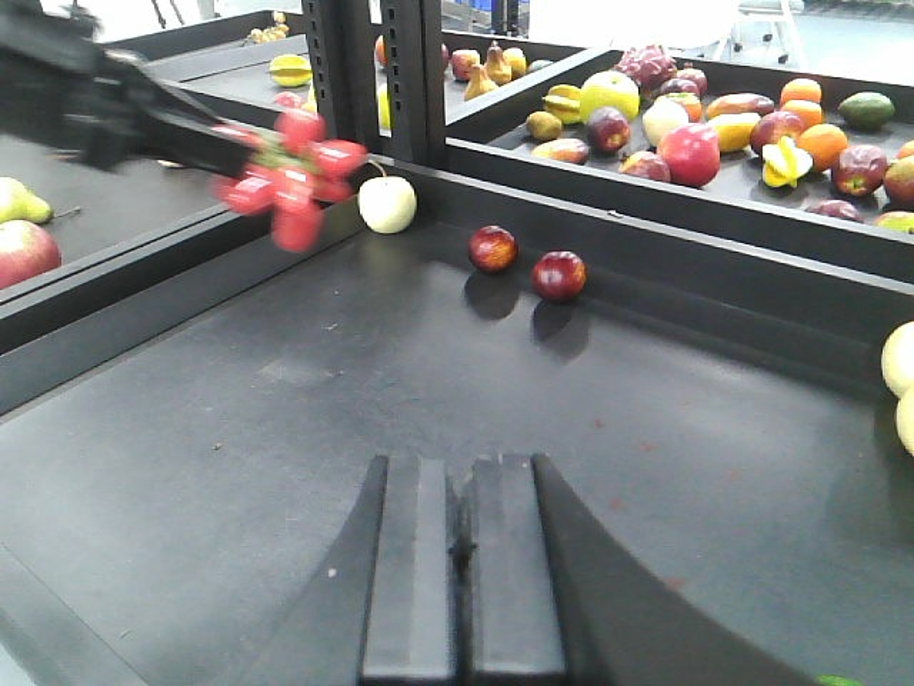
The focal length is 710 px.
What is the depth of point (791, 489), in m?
0.581
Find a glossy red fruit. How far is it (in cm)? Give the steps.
Pixel: (560, 272)
Edges: (531, 276), (586, 276)
Apparent size = 586 - 531 = 55 px
Physical size ≈ 6.2 cm
Distance from the camera = focal length · physical size / apparent size = 710 · 6.2 / 55 = 80.0 cm
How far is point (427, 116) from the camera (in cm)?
104.5
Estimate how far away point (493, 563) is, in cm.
9.2
